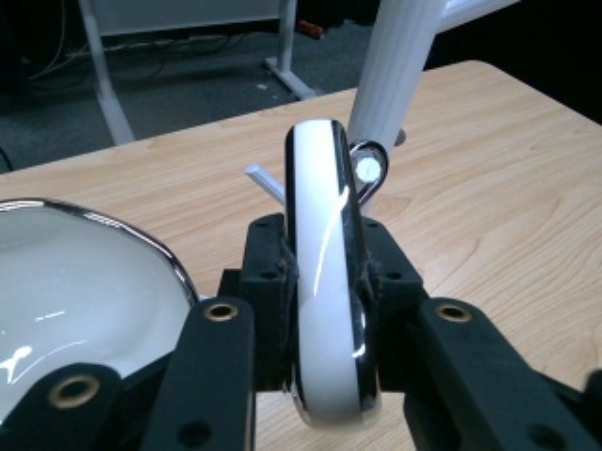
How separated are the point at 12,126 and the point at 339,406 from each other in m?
1.700

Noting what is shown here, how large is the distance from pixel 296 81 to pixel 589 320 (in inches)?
64.38

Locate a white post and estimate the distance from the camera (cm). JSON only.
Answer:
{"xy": [396, 64], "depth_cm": 13.5}

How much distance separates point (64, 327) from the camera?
0.648ft

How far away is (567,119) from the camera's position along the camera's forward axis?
1.613 feet

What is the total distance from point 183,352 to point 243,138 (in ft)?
1.150

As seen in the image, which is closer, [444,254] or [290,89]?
[444,254]

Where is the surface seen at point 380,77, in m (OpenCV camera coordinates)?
(0.027, -0.050, 0.140)

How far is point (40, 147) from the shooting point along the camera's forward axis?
1.319 m

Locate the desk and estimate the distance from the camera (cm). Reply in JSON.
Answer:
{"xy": [533, 233], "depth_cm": 35.1}

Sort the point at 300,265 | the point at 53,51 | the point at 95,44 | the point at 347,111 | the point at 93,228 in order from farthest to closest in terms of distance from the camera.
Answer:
the point at 53,51
the point at 95,44
the point at 347,111
the point at 93,228
the point at 300,265

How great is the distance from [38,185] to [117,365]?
0.190 metres

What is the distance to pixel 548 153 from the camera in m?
0.438

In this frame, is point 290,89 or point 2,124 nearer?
point 2,124

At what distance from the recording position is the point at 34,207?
163 mm

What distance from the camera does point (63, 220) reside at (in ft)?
0.575

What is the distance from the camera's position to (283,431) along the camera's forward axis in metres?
0.220

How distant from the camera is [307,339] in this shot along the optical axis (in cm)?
7.8

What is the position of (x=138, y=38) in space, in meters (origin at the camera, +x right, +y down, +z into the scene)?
(-0.753, -0.866, 1.833)
